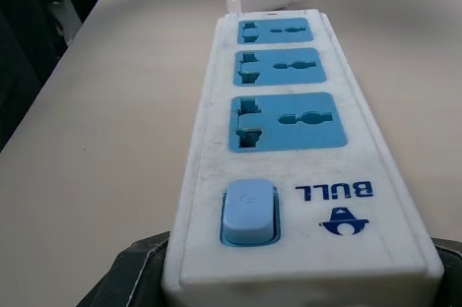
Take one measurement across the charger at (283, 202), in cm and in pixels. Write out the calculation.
True size ≈ 5.4 cm
Edge pixels: (183, 181), (426, 233)
Size in pixels = √((426 - 183)² + (233 - 181)²) = 249 px
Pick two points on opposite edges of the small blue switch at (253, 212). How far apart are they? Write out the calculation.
True size ≈ 1.0 cm
Edge pixels: (223, 212), (274, 212)
Size in pixels = 274 - 223 = 51 px
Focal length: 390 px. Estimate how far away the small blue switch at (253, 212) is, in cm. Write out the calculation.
Depth = focal length · true size / size in pixels = 390 · 1.0 / 51 = 7.6 cm
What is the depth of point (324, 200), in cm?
8.5
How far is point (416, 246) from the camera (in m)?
0.075
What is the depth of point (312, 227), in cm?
7.9
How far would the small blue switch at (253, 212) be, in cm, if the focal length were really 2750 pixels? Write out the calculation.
Depth = focal length · true size / size in pixels = 2750 · 1.0 / 51 = 53.9 cm
